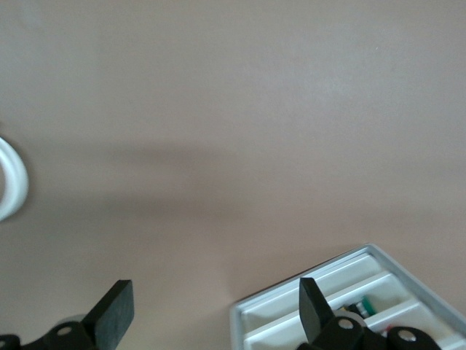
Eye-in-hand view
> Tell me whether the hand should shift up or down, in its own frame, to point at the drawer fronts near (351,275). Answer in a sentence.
In the gripper's own frame, pointing straight at the drawer fronts near (351,275) requires the gripper to move down.
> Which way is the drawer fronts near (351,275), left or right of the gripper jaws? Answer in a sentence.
Relative to the end effector, the drawer fronts near (351,275) falls on the right.
